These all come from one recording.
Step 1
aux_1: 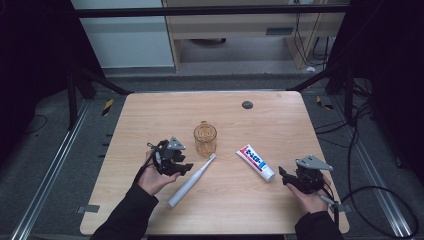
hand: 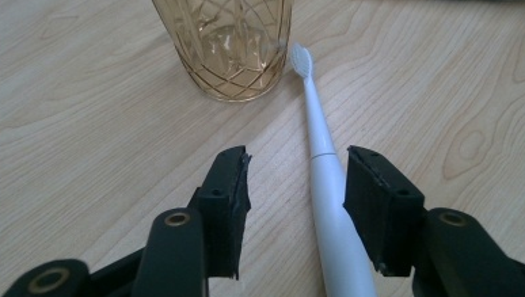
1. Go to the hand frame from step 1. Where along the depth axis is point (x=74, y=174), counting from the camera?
18.8 cm.
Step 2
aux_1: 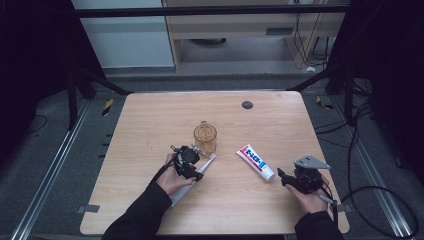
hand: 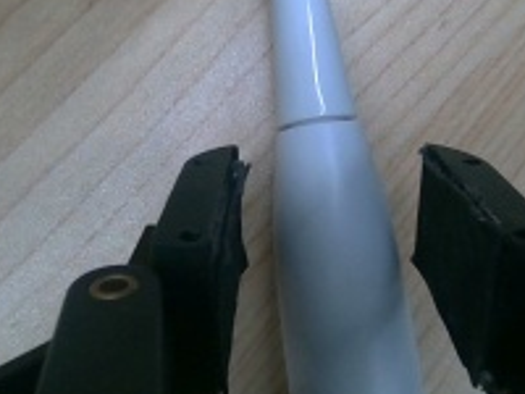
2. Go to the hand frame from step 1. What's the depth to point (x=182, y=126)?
I'd say 19.9 cm.
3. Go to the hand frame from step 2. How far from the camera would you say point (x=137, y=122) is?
It's 12.2 cm away.
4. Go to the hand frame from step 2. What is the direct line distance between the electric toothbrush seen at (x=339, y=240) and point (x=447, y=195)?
About 2.3 cm.
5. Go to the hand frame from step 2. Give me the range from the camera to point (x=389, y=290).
About 10.2 cm.
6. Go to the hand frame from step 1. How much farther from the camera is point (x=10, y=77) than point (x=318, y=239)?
5.0 cm farther.
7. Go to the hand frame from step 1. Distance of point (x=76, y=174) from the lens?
I'd say 18.8 cm.
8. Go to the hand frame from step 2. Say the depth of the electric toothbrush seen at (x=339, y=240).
The electric toothbrush seen at (x=339, y=240) sits about 10.2 cm away.
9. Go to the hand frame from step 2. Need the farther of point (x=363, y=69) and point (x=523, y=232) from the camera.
I'd go with point (x=363, y=69).
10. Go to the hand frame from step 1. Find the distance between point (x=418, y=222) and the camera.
About 7.2 cm.
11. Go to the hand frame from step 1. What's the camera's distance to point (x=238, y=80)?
Somewhere near 18.2 cm.
